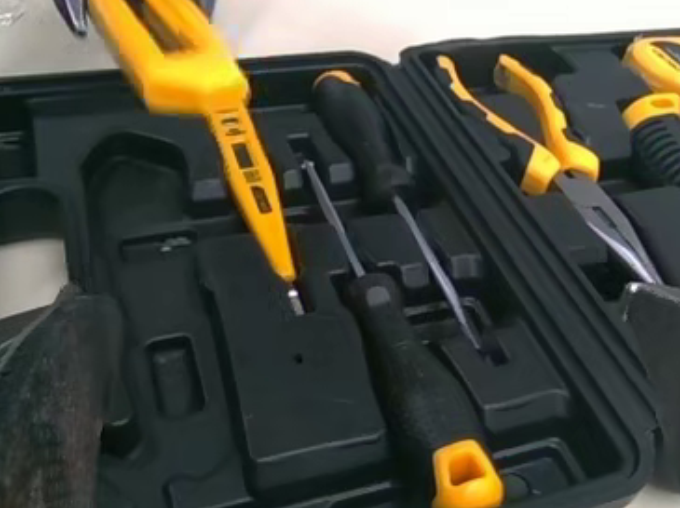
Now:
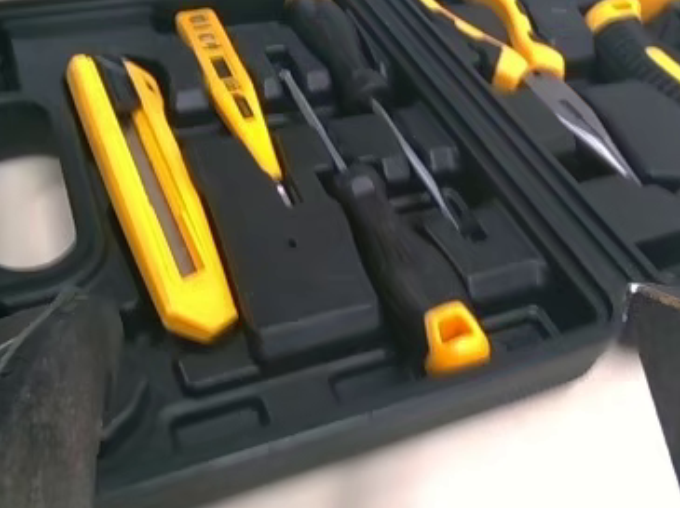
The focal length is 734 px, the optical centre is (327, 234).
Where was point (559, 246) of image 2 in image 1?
[585, 375]
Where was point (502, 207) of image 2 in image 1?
[524, 326]
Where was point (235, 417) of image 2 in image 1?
out of view
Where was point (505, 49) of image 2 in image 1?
[537, 146]
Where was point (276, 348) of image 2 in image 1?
[274, 479]
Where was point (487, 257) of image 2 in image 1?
[506, 386]
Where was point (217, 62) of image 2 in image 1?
[238, 149]
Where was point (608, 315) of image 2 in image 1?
[635, 462]
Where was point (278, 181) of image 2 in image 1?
[291, 284]
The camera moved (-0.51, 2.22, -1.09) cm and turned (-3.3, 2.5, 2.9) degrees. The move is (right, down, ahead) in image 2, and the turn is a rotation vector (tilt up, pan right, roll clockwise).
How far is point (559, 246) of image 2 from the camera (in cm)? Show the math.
Same point in image 1: (585, 375)
Lens distortion: small
Corrected for the turn = (585, 375) rotated by (3.3, -2.5, -2.9) degrees = (553, 318)
Shift in y = 318 - 246 = 72 px
Pixels from centre = 318 - 234 = 84 px
Depth = (focal length · move down - pixels from centre · move ahead) / shift = (734 · 2.22 - 84 · (-1.09)) / 72 = (1629.48 - (-91.56)) / 72 = 1721.04 / 72 = 23.9 cm
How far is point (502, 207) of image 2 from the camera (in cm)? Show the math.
Same point in image 1: (524, 326)
Lens distortion: small
Corrected for the turn = (524, 326) rotated by (3.3, -2.5, -2.9) degrees = (492, 273)
Shift in y = 273 - 207 = 66 px
Pixels from centre = 273 - 234 = 39 px
Depth = (focal length · move down - pixels from centre · move ahead) / shift = (734 · 2.22 - 39 · (-1.09)) / 66 = (1629.48 - (-42.51)) / 66 = 1671.99 / 66 = 25.3 cm
